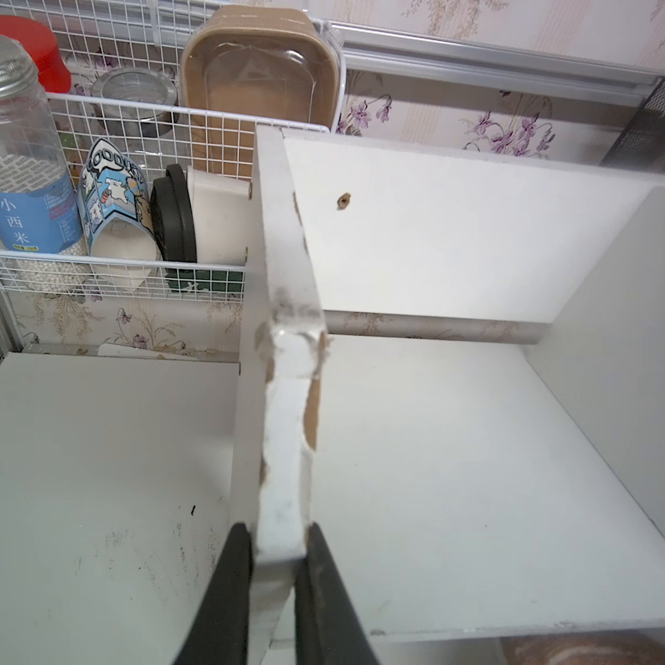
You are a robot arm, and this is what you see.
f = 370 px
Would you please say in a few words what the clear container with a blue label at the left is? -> A jar with a metallic lid
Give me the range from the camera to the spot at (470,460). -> 18.1 cm
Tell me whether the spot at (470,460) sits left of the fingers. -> nope
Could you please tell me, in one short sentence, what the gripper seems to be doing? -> The gripper seems to be at the edge of a white panel, perhaps gripping it.
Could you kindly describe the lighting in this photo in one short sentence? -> The scene is fairly bright and evenly lit, with some soft shadows.
